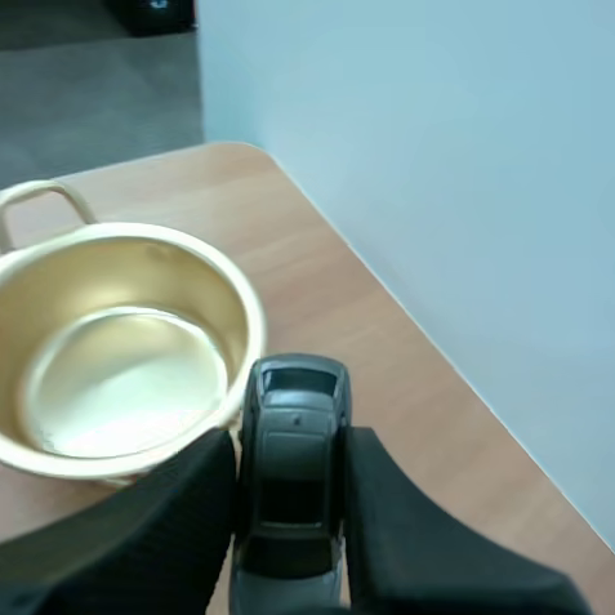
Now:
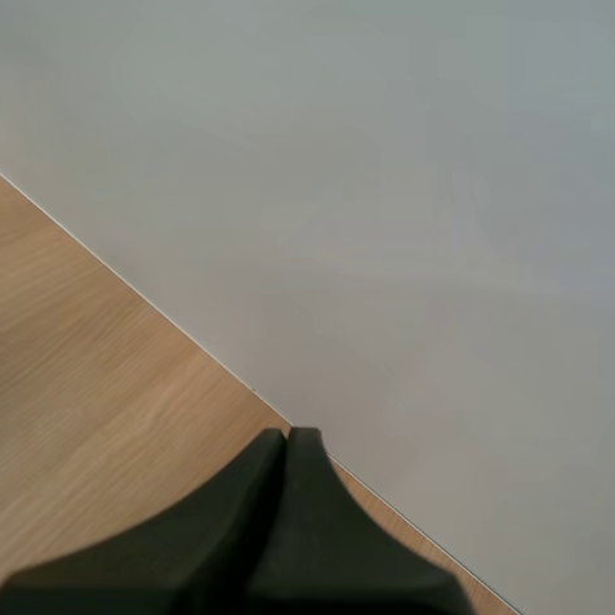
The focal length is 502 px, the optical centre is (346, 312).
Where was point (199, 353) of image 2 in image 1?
[546, 476]
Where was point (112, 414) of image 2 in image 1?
hidden
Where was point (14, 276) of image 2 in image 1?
[344, 336]
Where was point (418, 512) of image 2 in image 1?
out of view
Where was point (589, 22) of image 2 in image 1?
out of view
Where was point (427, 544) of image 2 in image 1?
out of view
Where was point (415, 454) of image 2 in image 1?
out of view
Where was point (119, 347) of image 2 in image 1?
[453, 449]
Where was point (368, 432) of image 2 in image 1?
out of view
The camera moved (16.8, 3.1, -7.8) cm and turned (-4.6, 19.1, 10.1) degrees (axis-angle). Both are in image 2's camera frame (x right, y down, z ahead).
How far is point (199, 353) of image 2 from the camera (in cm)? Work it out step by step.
Match in image 1: (546, 476)
Lens distortion: small
Without the rotation = (546, 476) rotated by (4.6, -19.1, -10.1) degrees = (387, 402)
Disparity in x = 387 − 199 = 188 px
Pixels from centre = 387 − 346 = 41 px
Depth = (focal length × move right − pixels from centre × move ahead) ÷ disparity = (502 × 16.8 − 41 × (-7.8)) ÷ 188 = (8433.6 − (-319.8)) ÷ 188 = 8753.4 ÷ 188 = 46.6 cm
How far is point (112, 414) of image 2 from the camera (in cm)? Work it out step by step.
Match in image 1: hidden, so can't triangulate
Depth by eye ≈ 40.0 cm
